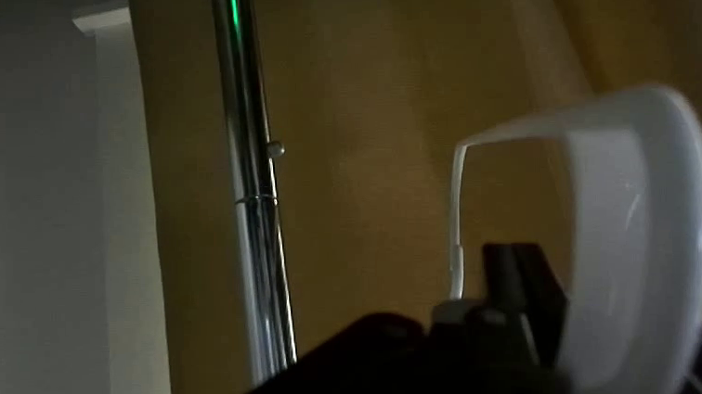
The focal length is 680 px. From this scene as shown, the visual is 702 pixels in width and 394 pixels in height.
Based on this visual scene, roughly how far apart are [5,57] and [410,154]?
0.804 metres

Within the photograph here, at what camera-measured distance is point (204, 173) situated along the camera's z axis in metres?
1.006

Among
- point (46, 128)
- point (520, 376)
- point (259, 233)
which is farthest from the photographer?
point (46, 128)

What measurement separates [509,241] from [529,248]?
77.9 cm

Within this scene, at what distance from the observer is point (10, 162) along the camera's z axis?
1214 millimetres

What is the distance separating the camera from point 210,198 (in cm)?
99.2

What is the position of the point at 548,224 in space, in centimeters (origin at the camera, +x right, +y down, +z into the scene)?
(26.5, 3.7, 90.1)

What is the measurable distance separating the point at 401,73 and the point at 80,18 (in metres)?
0.619

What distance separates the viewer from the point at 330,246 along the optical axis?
961 millimetres

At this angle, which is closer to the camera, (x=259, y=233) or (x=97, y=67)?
(x=259, y=233)

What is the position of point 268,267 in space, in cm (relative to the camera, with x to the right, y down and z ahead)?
(-4.2, 3.6, 35.1)

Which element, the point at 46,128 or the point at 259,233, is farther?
the point at 46,128

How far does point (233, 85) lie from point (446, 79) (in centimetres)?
68.2

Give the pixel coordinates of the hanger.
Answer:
(632, 265)

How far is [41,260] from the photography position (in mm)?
1139

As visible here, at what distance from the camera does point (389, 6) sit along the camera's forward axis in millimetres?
1120

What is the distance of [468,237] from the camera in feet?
3.093

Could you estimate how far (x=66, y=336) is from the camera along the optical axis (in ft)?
3.553
